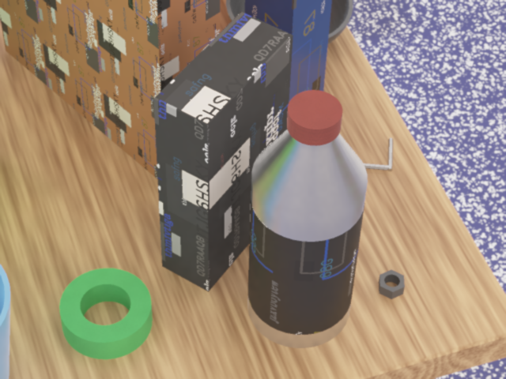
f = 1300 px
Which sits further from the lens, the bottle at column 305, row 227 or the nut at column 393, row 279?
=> The nut.
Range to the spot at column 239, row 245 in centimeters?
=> 86 cm.
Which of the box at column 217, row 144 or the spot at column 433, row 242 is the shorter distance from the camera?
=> The box at column 217, row 144.
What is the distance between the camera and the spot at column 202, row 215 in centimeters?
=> 80 cm.
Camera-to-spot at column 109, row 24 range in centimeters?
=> 84 cm.
